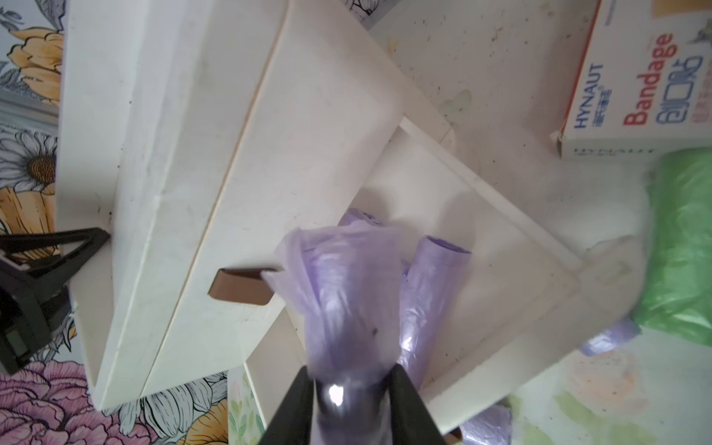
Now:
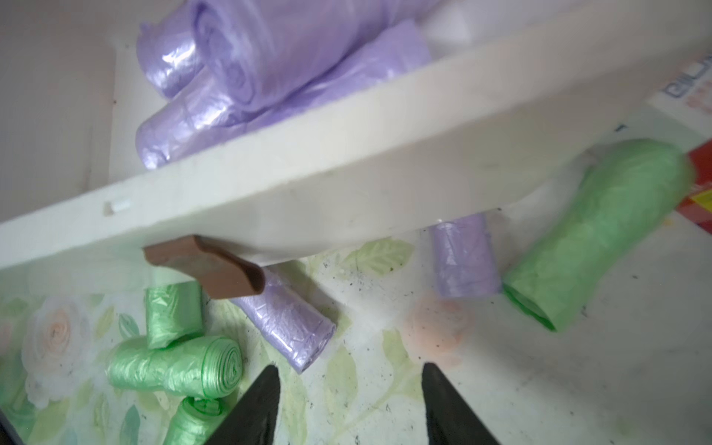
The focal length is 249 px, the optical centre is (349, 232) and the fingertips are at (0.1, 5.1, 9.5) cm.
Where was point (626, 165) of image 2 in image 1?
[679, 183]
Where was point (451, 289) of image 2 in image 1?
[598, 344]
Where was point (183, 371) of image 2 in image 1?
out of view
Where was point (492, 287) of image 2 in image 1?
[630, 330]
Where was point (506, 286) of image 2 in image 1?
[643, 323]
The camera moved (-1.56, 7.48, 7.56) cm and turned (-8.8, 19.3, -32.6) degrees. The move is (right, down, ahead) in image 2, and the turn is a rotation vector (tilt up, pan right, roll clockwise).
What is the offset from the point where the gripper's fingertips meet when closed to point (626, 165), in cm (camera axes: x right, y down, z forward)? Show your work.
In image 1: (679, 183)
Lens distortion: small
With the camera's turn undone = (679, 183) rotated by (8.8, -19.3, 32.6) degrees = (507, 280)
Parallax in x = 507 - 626 = -119 px
Pixels from centre = 507 - 349 = 158 px
Depth = (focal length · move right - pixels from centre · move ahead) / parallax = (249 · (-1.56) - 158 · 7.56) / (-119) = (-388.44 - 1194.48) / (-119) = -1582.92 / (-119) = 13.3 cm
Right of the camera ≈ 14.8 cm
Down from the camera ≈ -3.3 cm
Offset = (right, down, depth) - fingertips = (14.8, -3.3, 13.3) - (0.1, 5.1, 9.5) = (14.7, -8.4, 3.8) cm
Between the fingers? no
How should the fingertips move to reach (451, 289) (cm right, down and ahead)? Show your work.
In image 1: (598, 344)
Lens distortion: small
With the camera's turn undone = (598, 344) rotated by (8.8, -19.3, 32.6) degrees = (401, 354)
Parallax in y = 354 - 289 = 65 px
Pixels from centre = 354 - 232 = 122 px
Depth = (focal length · move down - pixels from centre · move ahead) / parallax = (249 · 7.48 - 122 · 7.56) / 65 = (1862.52 - 922.32) / 65 = 940.2 / 65 = 14.5 cm
Right of the camera ≈ 5.9 cm
Down from the camera ≈ 3.1 cm
Offset = (right, down, depth) - fingertips = (5.9, 3.1, 14.5) - (0.1, 5.1, 9.5) = (5.8, -2.0, 5.0) cm
Between the fingers? no
